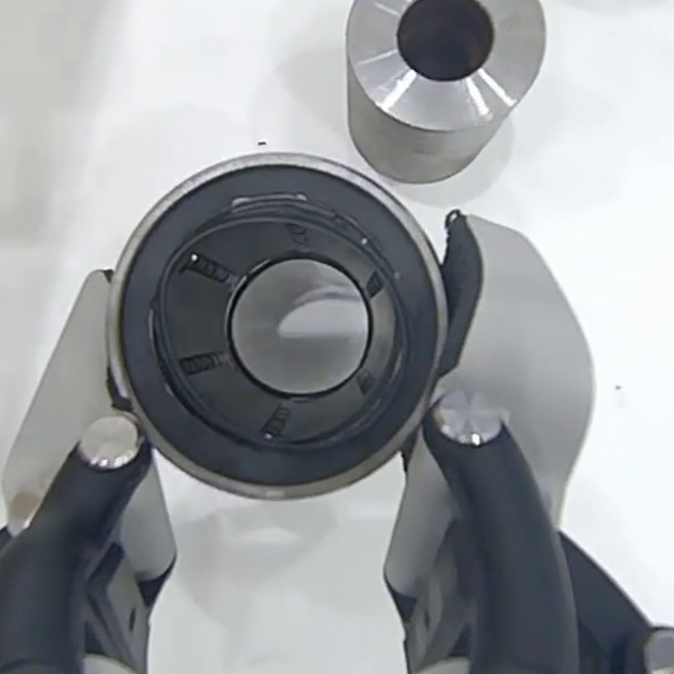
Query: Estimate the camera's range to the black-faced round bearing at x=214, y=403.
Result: Around 10.4 cm
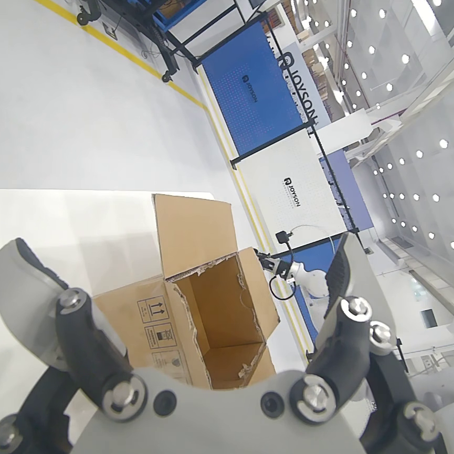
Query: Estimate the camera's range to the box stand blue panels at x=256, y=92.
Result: Around 316.9 cm
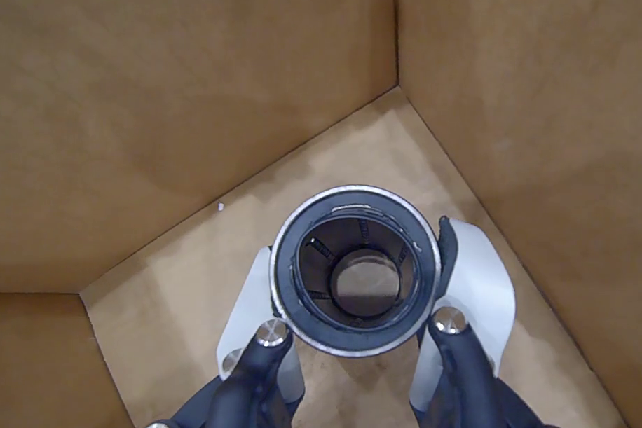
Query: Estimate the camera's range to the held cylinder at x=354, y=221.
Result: Around 10.5 cm
